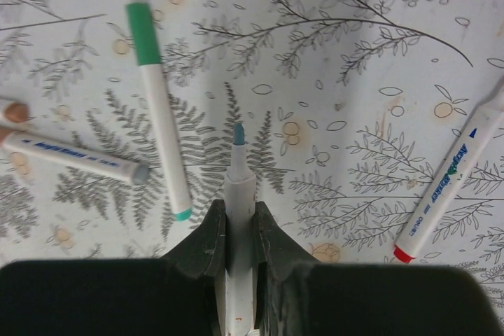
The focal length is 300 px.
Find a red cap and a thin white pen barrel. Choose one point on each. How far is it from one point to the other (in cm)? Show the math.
Red cap: at (402, 255), depth: about 17.4 cm
Thin white pen barrel: at (152, 75), depth: about 16.3 cm
Offset in the image plane: about 17.4 cm
Depth offset = 17.4 - 16.3 = 1.1 cm
Straight-line distance = sqrt(offset in the image plane^2 + depth offset^2) = sqrt(17.4^2 + 1.1^2) = 17.4 cm
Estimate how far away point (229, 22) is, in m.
0.158
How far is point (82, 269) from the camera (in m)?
0.034
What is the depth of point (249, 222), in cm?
13.5
